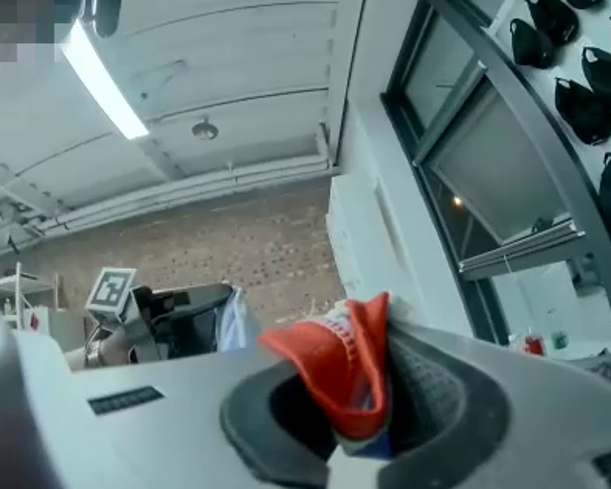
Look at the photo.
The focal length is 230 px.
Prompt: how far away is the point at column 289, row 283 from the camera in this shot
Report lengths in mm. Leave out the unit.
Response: 2474

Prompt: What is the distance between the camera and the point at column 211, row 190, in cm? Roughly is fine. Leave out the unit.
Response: 248

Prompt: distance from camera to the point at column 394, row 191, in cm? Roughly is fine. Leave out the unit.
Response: 143

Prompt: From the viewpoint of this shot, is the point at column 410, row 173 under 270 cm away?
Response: Yes.

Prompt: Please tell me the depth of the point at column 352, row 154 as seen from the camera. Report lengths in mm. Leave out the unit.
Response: 2029

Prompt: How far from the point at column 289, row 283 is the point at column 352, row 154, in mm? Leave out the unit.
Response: 1432

